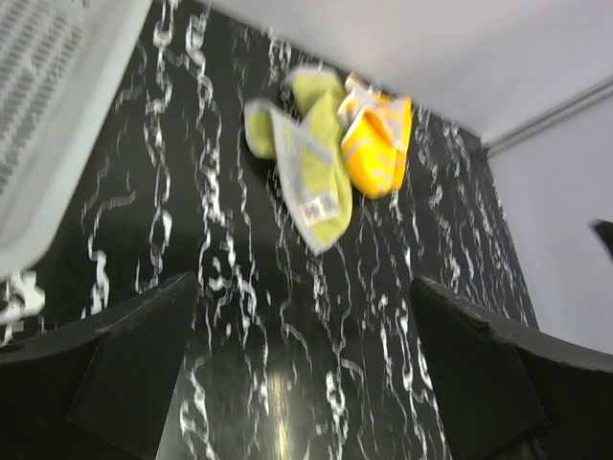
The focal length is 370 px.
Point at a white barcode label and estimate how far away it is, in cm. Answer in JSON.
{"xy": [322, 208], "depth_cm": 47.9}
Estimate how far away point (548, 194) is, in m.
0.834
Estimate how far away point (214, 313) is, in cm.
37.3
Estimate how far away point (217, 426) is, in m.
0.340
